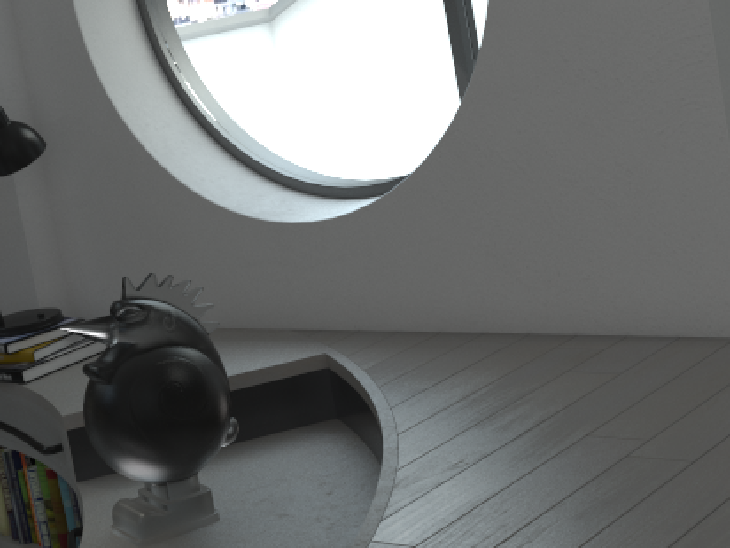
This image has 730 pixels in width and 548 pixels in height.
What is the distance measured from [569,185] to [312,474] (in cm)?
90

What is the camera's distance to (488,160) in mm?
3868

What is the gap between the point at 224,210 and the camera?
4440mm

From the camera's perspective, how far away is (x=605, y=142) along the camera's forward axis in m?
3.67

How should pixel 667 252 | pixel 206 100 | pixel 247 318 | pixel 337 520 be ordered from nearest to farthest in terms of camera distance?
pixel 337 520 → pixel 667 252 → pixel 247 318 → pixel 206 100

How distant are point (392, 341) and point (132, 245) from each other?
1.03 metres

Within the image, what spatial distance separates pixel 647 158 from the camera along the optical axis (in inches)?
142

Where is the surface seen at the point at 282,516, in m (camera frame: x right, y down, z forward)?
(-0.18, 0.52, 3.43)

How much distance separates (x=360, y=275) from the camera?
4203 mm

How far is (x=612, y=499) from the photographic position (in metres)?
2.75

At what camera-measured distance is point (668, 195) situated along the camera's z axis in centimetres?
361

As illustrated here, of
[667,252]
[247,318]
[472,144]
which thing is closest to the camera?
[667,252]

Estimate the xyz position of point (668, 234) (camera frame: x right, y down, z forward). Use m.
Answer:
(0.68, -0.09, 3.63)

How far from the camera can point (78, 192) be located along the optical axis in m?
4.79

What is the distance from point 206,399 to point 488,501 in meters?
0.77

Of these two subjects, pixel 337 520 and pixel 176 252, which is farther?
pixel 176 252

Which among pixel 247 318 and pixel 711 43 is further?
pixel 247 318

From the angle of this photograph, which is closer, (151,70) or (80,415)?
(80,415)

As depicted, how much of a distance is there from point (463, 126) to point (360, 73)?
20463mm

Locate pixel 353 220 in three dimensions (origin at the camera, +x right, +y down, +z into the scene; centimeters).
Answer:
(-3, -14, 417)

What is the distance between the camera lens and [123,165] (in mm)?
4644

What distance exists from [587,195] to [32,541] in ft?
6.45

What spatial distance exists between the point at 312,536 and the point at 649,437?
72 cm
